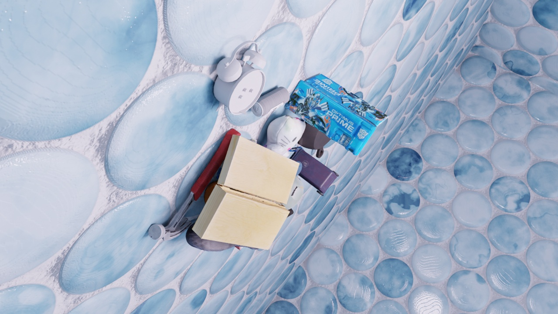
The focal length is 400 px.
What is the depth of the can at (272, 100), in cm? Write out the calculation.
Edge pixels: (252, 112), (287, 91)
Physical size across the view ≈ 10.2 cm
Size in pixels = √((287 − 252)² + (112 − 91)²) = 41 px
Depth = focal length × physical size ÷ size in pixels = 400 × 10.2 ÷ 41 = 99.5 cm
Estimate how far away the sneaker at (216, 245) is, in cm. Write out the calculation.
Edge pixels: (190, 225), (239, 248)
Physical size across the view ≈ 15.2 cm
Size in pixels = √((239 − 190)² + (248 − 225)²) = 54 px
Depth = focal length × physical size ÷ size in pixels = 400 × 15.2 ÷ 54 = 112.6 cm
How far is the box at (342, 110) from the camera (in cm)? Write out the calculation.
Edge pixels: (296, 86), (371, 136)
Physical size across the view ≈ 24.4 cm
Size in pixels = √((371 − 296)² + (136 − 86)²) = 90 px
Depth = focal length × physical size ÷ size in pixels = 400 × 24.4 ÷ 90 = 108.4 cm
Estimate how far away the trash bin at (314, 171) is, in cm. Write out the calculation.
Edge pixels: (290, 150), (332, 182)
Physical size across the view ≈ 18.7 cm
Size in pixels = √((332 − 290)² + (182 − 150)²) = 53 px
Depth = focal length × physical size ÷ size in pixels = 400 × 18.7 ÷ 53 = 141.1 cm
